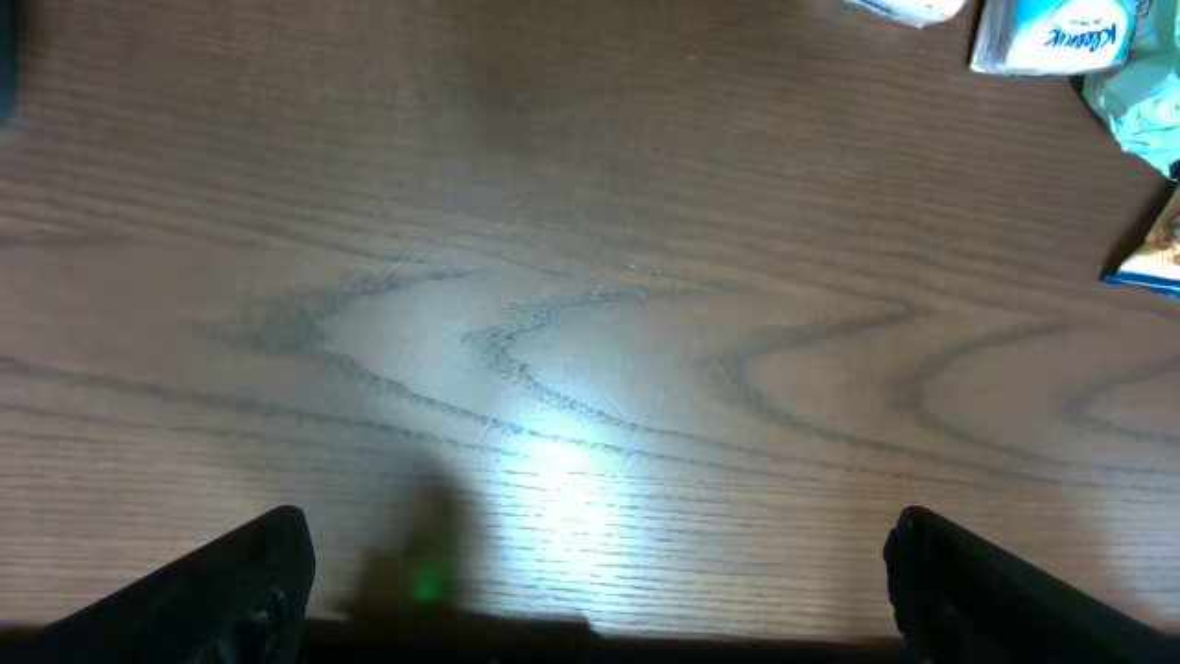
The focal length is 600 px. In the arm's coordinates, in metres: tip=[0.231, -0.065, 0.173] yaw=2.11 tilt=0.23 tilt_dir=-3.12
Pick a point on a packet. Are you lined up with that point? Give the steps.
Packet: at (1042, 37)
Where the gripper would land: (545, 302)
Offset right in the picture ≈ 0.193 m
Offset up in the picture ≈ 0.112 m
Picture right, in the arm's axes = (cos(yaw), sin(yaw)) = (cos(2.11), sin(2.11)) = (-0.513, 0.858)
Picture up, in the arm's axes = (-sin(yaw), cos(yaw)) = (-0.858, -0.513)
Move = offset right × picture right + offset up × picture up = 0.193 × (-0.513, 0.858) + 0.112 × (-0.858, -0.513) = (-0.195, 0.108) m
Target = tip + move = (0.231, -0.065) + (-0.195, 0.108) = (0.036, 0.043) m
Distance to move = √((-0.195)² + 0.108²) = 0.223 m
Lined up (within 0.02 m)? 0.223 ≥ 0.02, so no
